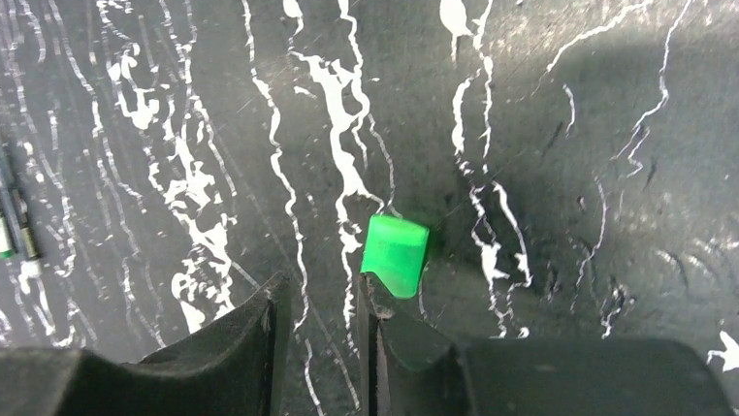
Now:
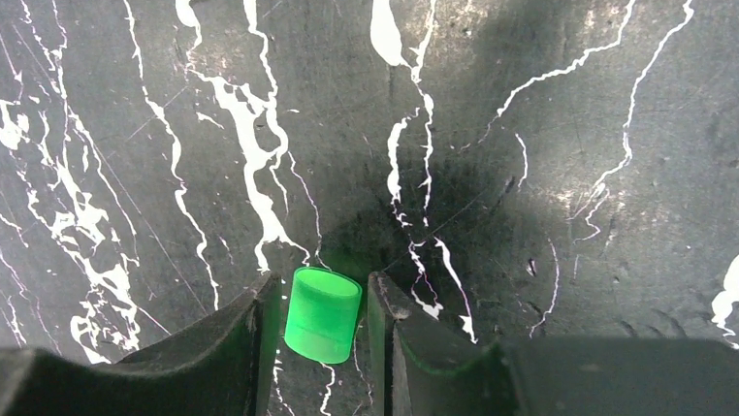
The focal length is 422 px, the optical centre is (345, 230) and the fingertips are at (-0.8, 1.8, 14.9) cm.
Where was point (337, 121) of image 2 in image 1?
[411, 85]
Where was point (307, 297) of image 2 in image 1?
[380, 241]
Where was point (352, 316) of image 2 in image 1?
[420, 255]
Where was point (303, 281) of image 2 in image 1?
[377, 228]
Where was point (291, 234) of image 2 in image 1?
[368, 186]
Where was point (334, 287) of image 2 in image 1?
[403, 231]
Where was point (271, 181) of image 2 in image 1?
[352, 141]
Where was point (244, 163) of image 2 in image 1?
[331, 127]
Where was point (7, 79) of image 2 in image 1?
[146, 71]
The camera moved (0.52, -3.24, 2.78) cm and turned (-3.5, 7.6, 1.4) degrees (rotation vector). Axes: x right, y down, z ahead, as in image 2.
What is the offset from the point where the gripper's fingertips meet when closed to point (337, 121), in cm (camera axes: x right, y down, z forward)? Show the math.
Same point in image 1: (411, 85)
Lens distortion: small
With the camera's turn undone = (411, 85) rotated by (3.5, -7.6, -1.4) degrees = (351, 56)
Shift in y = 56 - 121 = -65 px
Pixels from centre = 56 - 230 = -174 px
Depth = (focal length * move down - pixels from centre * move ahead) / shift = (422 * (-3.24) - (-174) * 2.78) / (-65) = (-1367.28 - (-483.72)) / (-65) = -883.56 / (-65) = 13.6 cm
Right of the camera = (x - centre x) * depth / focal length = (337 - 345) * 13.6 / 422 = -0.3 cm
Down from the camera = (y - centre y) * depth / focal length = (121 - 230) * 13.6 / 422 = -3.5 cm
Offset = (right, down, depth) - fingertips = (-0.3, -3.5, 13.6) - (-0.8, 1.8, 14.9) = (0.5, -5.3, -1.3) cm
Between the fingers? no
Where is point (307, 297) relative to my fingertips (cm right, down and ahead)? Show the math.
Same point in image 1: (380, 241)
Lens distortion: small
With the camera's turn undone = (380, 241) rotated by (3.5, -7.6, -1.4) degrees = (324, 215)
Shift in y = 215 - 297 = -82 px
Pixels from centre = 215 - 230 = -15 px
Depth = (focal length * move down - pixels from centre * move ahead) / shift = (422 * (-3.24) - (-15) * 2.78) / (-82) = (-1367.28 - (-41.7)) / (-82) = -1325.58 / (-82) = 16.2 cm
Right of the camera = (x - centre x) * depth / focal length = (307 - 345) * 16.2 / 422 = -1.5 cm
Down from the camera = (y - centre y) * depth / focal length = (297 - 230) * 16.2 / 422 = 2.6 cm
Offset = (right, down, depth) - fingertips = (-1.5, 2.6, 16.2) - (-0.8, 1.8, 14.9) = (-0.7, 0.8, 1.3) cm
Between the fingers? maybe
